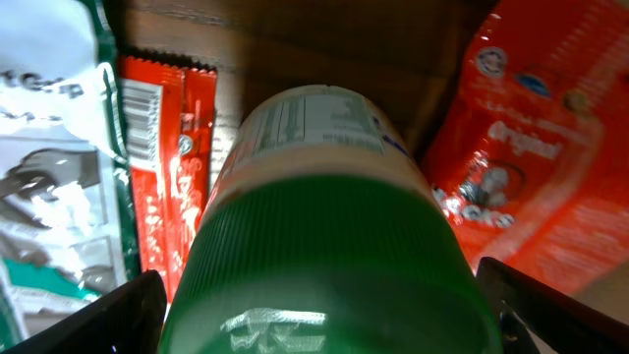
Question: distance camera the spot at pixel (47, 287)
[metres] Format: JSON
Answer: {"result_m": 0.150}

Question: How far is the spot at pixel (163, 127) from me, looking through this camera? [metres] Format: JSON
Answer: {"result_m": 0.118}

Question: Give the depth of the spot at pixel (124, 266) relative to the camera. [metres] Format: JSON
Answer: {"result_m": 0.150}

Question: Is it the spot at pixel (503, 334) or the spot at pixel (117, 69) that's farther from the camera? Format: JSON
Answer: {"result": "spot at pixel (117, 69)"}

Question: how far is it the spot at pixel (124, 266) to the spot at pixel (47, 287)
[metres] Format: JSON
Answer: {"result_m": 0.038}

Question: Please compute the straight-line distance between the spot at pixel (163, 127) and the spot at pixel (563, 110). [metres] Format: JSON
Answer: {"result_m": 0.134}

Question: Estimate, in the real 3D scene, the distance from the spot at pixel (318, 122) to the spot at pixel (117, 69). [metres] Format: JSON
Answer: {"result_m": 0.076}

